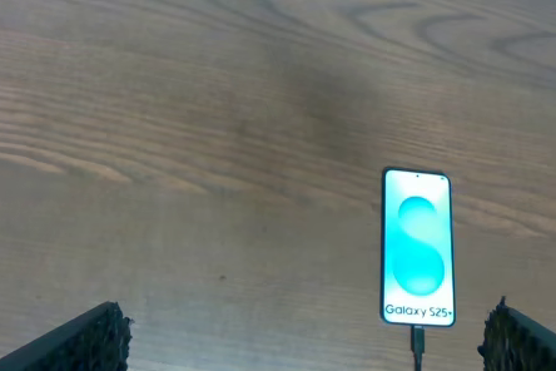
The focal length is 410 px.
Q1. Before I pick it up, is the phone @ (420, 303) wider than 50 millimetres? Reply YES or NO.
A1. YES

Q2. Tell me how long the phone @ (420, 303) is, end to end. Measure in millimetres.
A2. 156

